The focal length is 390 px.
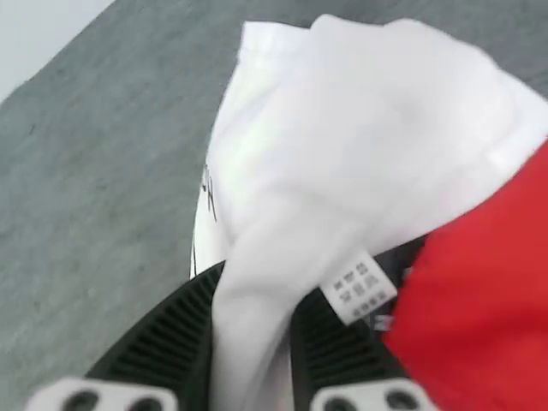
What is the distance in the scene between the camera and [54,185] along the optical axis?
1.009 feet

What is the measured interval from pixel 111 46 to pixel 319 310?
0.30 metres

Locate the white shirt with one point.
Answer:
(360, 128)

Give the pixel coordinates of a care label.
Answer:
(358, 288)

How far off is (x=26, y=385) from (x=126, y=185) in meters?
0.17

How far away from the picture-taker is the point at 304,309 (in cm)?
10.7

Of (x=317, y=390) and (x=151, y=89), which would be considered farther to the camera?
(x=151, y=89)

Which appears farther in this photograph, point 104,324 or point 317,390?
point 104,324

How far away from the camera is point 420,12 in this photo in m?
0.27

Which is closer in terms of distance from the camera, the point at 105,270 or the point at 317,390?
the point at 317,390

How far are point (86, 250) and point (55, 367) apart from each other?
0.290 ft

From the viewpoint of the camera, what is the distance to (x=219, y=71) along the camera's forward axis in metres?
0.29

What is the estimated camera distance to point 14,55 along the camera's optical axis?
0.30m

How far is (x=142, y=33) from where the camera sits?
1.022 ft

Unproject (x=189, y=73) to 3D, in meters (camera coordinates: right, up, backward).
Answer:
(-0.071, 0.102, -0.299)

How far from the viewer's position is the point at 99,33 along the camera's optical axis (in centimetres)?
31.6

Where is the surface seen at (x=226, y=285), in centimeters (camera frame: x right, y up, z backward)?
(-1.6, -2.3, -11.2)

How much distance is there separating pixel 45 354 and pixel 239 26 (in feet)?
0.94

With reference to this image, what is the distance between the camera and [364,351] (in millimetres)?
91

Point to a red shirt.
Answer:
(479, 317)
